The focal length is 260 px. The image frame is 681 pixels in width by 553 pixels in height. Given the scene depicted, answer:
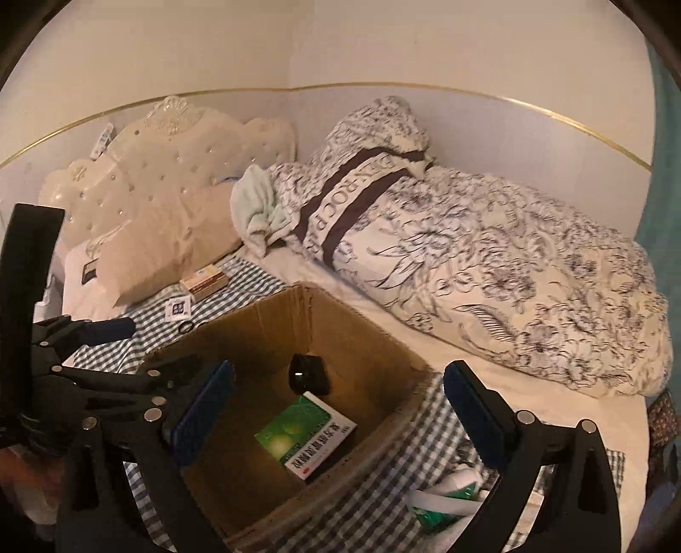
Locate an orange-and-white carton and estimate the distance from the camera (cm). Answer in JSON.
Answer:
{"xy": [203, 281], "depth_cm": 56.1}

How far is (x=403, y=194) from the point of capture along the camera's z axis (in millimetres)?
529

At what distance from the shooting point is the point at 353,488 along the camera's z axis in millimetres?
264

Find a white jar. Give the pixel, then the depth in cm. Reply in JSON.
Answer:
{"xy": [446, 497], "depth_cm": 20.9}

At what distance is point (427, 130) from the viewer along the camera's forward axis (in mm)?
1001

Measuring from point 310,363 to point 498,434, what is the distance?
34.7 cm

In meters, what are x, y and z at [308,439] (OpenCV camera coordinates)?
(-0.035, 0.166, 0.249)

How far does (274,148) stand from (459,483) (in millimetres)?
1736

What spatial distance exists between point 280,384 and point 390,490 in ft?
0.767

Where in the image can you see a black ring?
(186, 328)

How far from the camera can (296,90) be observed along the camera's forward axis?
4.460ft

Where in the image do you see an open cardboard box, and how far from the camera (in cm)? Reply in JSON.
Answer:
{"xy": [264, 323], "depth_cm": 35.7}

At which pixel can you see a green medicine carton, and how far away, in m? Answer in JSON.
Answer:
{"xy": [304, 434], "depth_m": 0.253}

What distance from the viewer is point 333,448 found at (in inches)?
9.49

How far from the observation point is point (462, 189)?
1.969ft

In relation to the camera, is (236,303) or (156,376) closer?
(156,376)

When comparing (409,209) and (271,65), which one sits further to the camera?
(271,65)

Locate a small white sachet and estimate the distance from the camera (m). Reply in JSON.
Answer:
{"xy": [177, 309], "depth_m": 0.507}

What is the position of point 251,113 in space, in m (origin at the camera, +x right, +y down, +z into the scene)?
(-0.545, -1.059, 1.292)

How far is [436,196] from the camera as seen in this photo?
22.22 inches

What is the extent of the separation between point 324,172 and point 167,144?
0.993 metres

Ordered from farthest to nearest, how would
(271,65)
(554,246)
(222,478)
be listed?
(271,65)
(554,246)
(222,478)

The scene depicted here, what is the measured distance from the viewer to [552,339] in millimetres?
358
